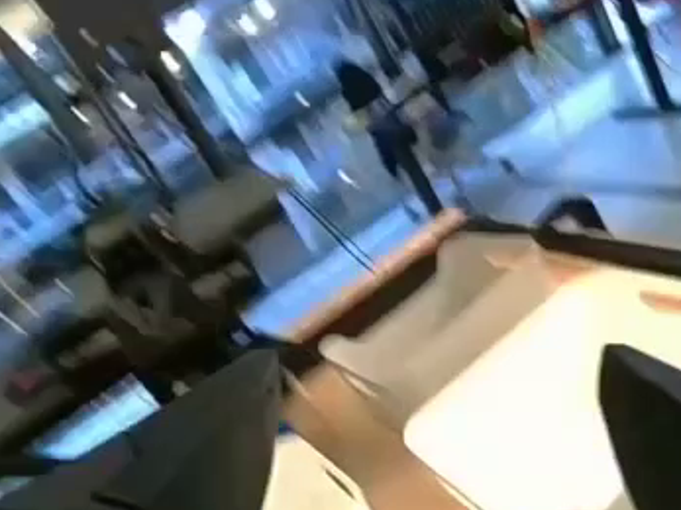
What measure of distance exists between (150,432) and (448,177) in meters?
3.767

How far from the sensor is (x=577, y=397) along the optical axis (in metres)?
0.467

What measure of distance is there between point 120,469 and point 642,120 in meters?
3.814

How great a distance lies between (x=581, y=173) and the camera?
3.210 m

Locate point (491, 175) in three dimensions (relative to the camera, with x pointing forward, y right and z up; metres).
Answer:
(3.813, 0.922, 0.482)

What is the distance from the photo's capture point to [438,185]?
12.238 ft

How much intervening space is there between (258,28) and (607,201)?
2.089 m

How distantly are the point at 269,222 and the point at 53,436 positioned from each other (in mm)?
509

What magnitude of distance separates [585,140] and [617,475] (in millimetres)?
3518

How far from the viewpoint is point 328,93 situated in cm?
375.3

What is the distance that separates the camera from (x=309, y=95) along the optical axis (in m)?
3.711

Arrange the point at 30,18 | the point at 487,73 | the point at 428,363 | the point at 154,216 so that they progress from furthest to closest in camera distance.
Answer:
the point at 30,18, the point at 487,73, the point at 154,216, the point at 428,363

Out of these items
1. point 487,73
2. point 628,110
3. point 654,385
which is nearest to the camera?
point 654,385

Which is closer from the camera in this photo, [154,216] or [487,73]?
[154,216]

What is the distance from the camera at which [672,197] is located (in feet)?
8.316

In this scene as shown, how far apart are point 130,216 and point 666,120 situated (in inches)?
130.98

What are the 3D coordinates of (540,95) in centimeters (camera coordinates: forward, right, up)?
(398.5, 128.1, 101.9)

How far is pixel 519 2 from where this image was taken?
8.338 feet

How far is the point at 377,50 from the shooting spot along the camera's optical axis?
12.410ft

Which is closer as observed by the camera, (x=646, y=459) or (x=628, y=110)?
(x=646, y=459)

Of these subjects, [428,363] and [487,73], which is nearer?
[428,363]

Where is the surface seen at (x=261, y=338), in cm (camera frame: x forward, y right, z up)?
(81.2, -9.7, -10.5)

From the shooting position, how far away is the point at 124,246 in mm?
575
